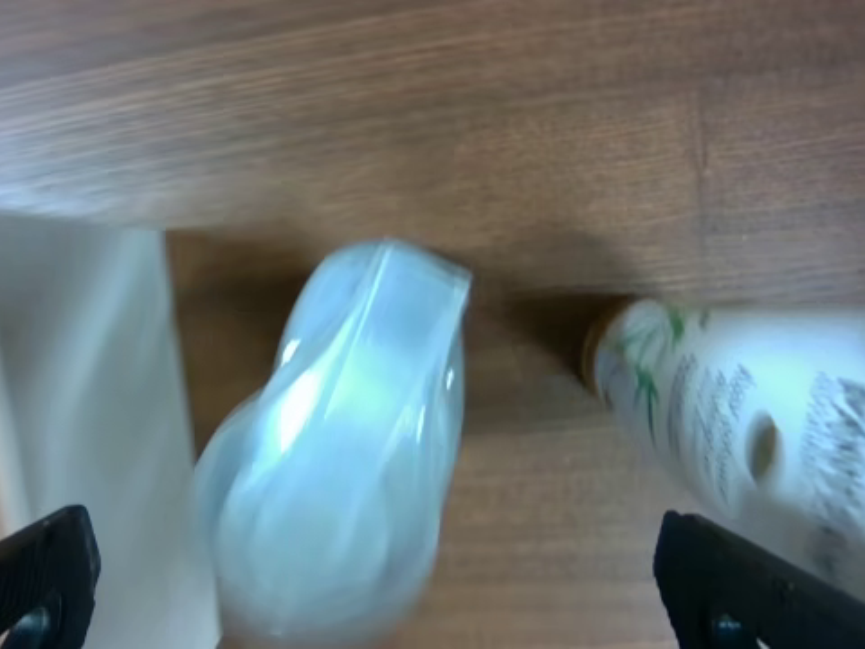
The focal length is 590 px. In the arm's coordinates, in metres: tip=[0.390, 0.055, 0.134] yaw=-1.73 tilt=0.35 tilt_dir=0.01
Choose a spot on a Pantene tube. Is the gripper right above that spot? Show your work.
Pantene tube: pixel (799, 408)
Spot straight below the gripper: (414, 377)
Gap right in the picture ≈ 0.072 m
Gap up in the picture ≈ 0.020 m (as if seen from straight overhead; perspective puts the point's pixel below the landing spot)
Picture right, in the arm's axes = (cos(yaw), sin(yaw)) = (cos(-1.73), sin(-1.73)) = (-0.159, -0.987)
Picture up, in the arm's axes = (-sin(yaw), cos(yaw)) = (0.987, -0.159)
Move = gap right · picture right + gap up · picture up = 0.072 · (-0.159, -0.987) + 0.020 · (0.987, -0.159) = (0.008, -0.074) m
New position = tip + move = (0.390, 0.055) + (0.008, -0.074) = (0.398, -0.019) m
Distance to move = √(0.008² + (-0.074)²) = 0.074 m
Lined up (within 0.02 m)? 0.074 ≥ 0.02, so no
